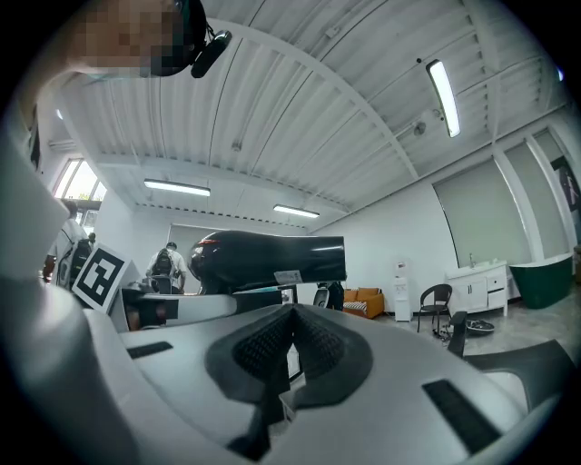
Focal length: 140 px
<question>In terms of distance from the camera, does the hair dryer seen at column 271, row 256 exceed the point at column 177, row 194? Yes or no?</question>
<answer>no</answer>
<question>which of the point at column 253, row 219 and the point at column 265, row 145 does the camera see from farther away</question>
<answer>The point at column 253, row 219 is farther.</answer>
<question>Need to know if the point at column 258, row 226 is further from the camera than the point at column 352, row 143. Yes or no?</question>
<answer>yes</answer>
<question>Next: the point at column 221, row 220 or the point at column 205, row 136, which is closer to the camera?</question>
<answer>Looks like the point at column 205, row 136.</answer>
